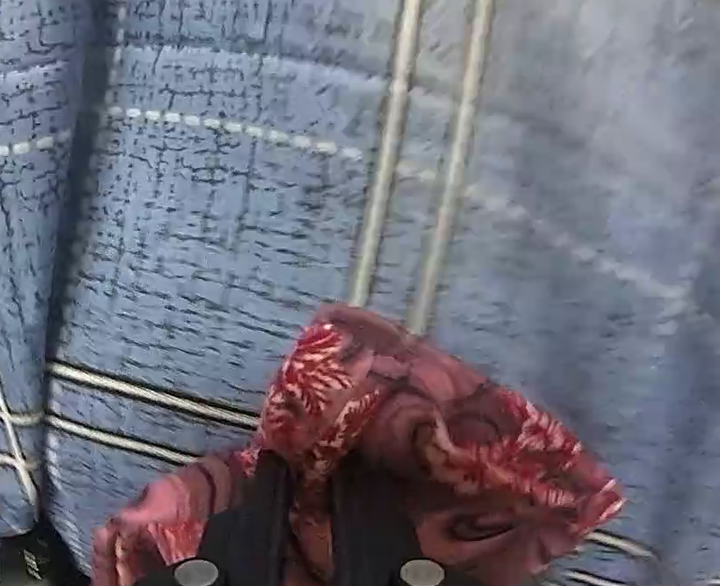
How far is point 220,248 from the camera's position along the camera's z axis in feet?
1.142

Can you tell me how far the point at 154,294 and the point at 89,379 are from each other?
8.8cm

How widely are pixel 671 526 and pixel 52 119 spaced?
22.15 inches

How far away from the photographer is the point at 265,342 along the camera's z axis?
36.2 centimetres

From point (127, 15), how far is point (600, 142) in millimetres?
314

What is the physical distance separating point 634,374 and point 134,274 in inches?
14.07

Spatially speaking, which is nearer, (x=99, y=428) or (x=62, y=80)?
(x=62, y=80)

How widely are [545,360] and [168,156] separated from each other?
11.16 inches

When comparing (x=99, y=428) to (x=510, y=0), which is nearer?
(x=510, y=0)

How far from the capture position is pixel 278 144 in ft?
1.078

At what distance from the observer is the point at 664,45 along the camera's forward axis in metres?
0.296

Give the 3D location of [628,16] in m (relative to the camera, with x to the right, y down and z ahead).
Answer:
(0.174, -0.177, 0.293)

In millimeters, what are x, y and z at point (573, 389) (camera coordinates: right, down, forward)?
(151, 65, 367)

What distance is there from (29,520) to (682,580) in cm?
60.1

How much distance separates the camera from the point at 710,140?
12.32 inches

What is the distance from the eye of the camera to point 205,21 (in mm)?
308

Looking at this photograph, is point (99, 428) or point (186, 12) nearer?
point (186, 12)

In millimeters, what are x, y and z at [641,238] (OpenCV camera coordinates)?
(189, -38, 336)

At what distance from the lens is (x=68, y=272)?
0.353 metres

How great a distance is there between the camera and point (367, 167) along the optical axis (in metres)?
0.331

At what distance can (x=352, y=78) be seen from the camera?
0.316 meters
